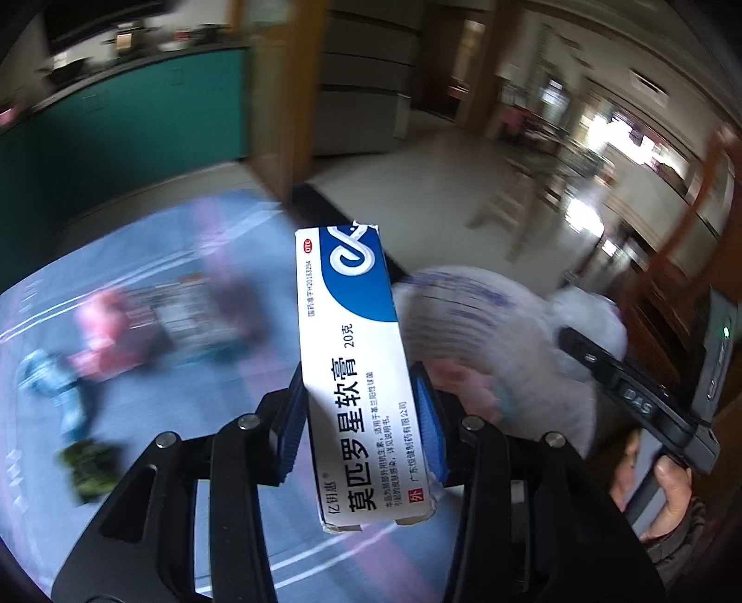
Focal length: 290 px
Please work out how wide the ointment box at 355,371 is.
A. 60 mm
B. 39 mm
B

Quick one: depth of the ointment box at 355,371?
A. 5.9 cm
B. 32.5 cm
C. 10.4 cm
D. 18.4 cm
C

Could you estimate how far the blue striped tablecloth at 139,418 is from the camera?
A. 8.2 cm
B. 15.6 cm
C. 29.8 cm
B

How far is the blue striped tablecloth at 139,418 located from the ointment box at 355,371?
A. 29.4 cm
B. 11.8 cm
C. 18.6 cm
C

